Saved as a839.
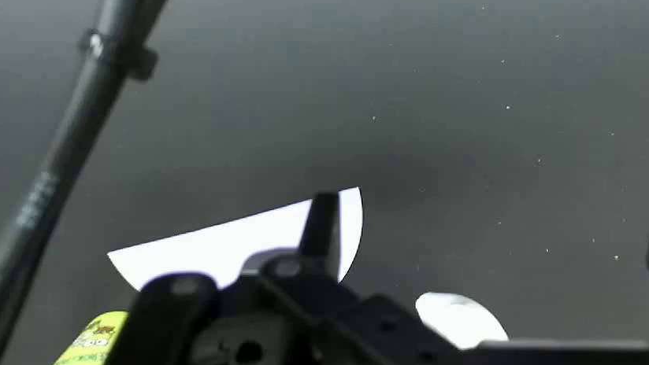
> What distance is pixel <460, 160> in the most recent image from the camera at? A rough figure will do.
527 millimetres.
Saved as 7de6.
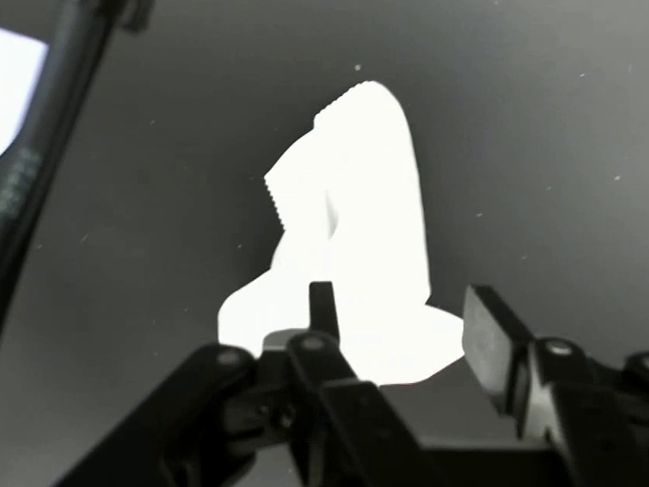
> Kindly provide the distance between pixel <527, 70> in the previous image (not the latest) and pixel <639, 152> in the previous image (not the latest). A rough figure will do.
134 millimetres.
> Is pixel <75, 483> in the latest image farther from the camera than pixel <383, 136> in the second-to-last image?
No.
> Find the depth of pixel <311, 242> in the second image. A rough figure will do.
300 millimetres.
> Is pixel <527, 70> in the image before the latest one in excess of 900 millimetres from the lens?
No.
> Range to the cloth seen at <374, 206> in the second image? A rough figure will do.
298 millimetres.
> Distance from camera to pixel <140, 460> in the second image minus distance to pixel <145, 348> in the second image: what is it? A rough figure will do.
-260 millimetres.
